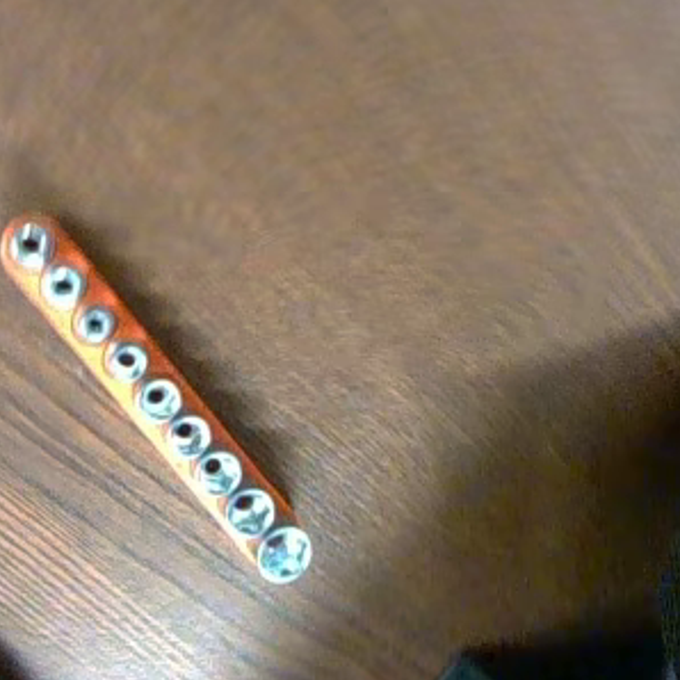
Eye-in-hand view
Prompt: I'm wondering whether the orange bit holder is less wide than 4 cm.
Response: yes

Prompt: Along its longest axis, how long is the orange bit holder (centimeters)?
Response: 12.2

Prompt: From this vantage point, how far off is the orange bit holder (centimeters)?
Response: 18.9

